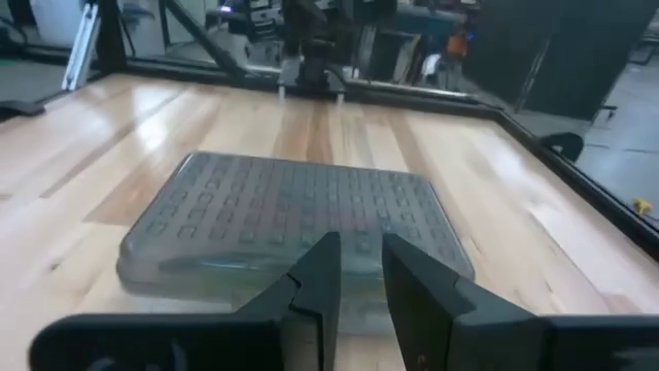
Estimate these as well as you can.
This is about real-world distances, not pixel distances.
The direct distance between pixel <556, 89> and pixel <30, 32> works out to 3.99m.
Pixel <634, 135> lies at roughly 3.41m from the camera.
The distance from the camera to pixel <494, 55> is 3.81m.
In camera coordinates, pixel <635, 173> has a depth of 2.65m.
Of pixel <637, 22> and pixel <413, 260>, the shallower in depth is pixel <413, 260>.
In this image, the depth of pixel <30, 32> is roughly 0.64m.
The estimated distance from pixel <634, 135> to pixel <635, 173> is 1.11m.
